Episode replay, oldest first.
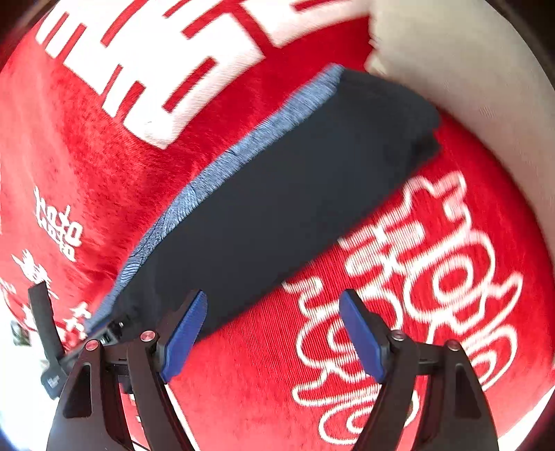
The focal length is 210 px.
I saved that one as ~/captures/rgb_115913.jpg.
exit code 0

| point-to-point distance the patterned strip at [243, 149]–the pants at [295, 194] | 9.9 cm |
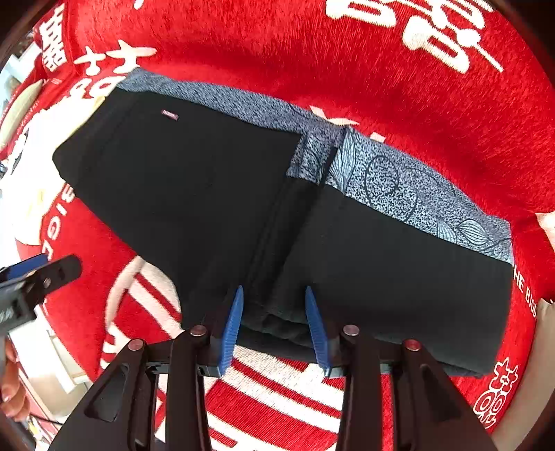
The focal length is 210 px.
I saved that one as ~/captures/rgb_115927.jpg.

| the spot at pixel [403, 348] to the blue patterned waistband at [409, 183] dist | 13.5 cm |
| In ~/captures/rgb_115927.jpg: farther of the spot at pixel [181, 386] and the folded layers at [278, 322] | The folded layers at [278, 322] |
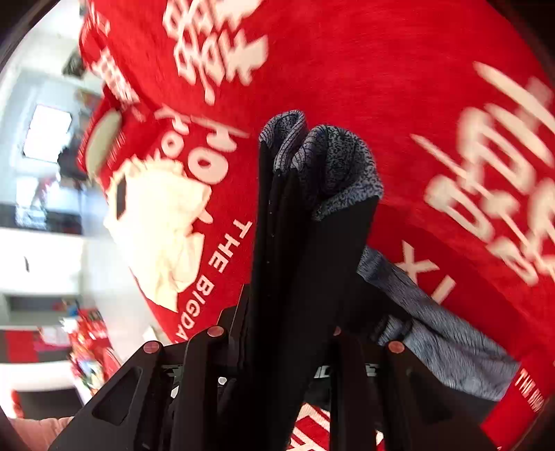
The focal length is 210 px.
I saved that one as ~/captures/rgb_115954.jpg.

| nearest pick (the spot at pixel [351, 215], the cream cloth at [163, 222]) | The spot at pixel [351, 215] |
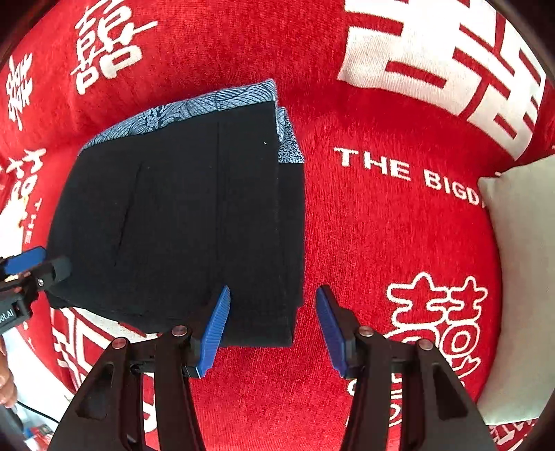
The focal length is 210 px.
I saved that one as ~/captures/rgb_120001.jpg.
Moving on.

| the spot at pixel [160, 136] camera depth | 14.7 cm |
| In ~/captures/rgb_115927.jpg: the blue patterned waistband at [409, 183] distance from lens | 14.6 cm |
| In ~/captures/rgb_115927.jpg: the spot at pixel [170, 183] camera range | 16.6 cm |
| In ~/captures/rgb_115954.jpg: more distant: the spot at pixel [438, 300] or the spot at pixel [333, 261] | The spot at pixel [438, 300] |
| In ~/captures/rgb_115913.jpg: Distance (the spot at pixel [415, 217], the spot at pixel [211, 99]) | 27.1 cm |
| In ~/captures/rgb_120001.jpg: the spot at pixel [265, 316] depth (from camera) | 11.7 cm |
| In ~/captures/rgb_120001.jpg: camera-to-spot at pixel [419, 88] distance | 13.7 cm |
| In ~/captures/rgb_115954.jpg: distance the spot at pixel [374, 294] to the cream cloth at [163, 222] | 47.1 cm |
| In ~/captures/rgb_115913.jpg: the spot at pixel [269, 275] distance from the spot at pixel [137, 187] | 26.1 cm |
